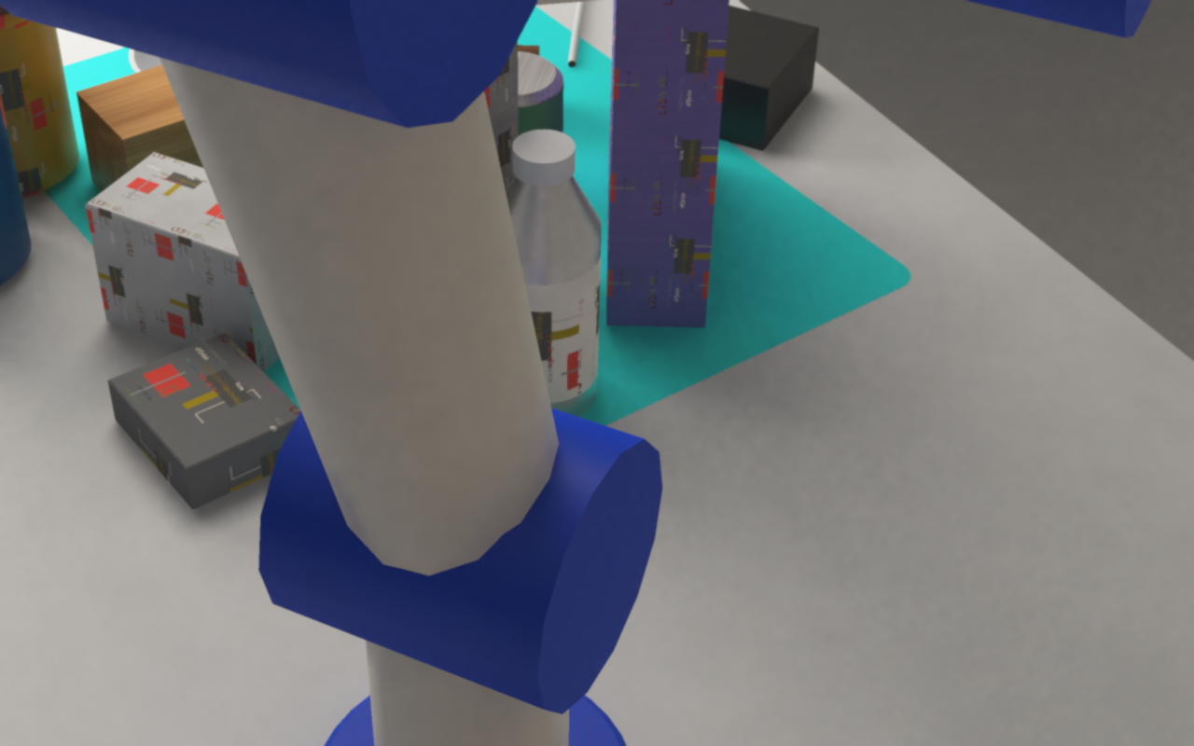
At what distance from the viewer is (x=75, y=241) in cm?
108.4

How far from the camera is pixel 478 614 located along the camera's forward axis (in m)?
0.609

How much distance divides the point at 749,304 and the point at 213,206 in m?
0.299

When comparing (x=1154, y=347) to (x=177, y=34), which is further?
(x=1154, y=347)

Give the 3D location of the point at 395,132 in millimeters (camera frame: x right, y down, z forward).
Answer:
(-48, -58, 452)

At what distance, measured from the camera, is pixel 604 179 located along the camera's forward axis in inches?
45.13

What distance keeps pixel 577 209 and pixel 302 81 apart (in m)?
0.504

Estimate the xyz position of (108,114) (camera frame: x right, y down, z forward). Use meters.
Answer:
(-0.280, -0.148, 1.074)

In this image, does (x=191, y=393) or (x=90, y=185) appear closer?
(x=191, y=393)

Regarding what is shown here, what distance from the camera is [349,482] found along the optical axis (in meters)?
0.579

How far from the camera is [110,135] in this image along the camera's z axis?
106.9 cm

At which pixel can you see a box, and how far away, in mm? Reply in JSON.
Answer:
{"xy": [204, 418], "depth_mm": 925}

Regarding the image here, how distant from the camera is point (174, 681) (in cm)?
83.0

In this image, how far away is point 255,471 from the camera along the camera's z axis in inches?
36.46

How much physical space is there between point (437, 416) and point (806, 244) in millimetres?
589

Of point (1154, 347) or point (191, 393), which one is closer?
point (191, 393)

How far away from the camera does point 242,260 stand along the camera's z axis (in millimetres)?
507

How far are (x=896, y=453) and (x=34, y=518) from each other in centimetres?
43.0
